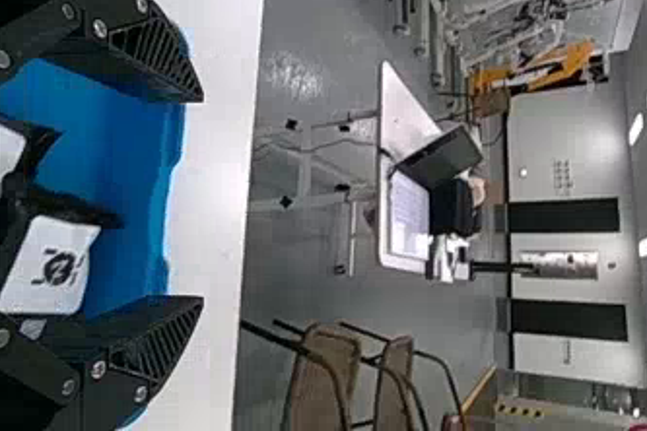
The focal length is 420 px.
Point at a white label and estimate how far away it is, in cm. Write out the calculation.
Location: (45, 284)
Edges: (37, 313), (60, 220)
Span in pixels = √((60 - 37)² + (313 - 220)²) = 96 px
Real span ≈ 6.8 cm
Distance from the camera = focal length · real span / span in pixels = 420 · 6.8 / 96 = 29.8 cm
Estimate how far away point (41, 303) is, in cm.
29.5
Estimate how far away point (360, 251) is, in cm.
267.9
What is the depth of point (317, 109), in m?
2.245
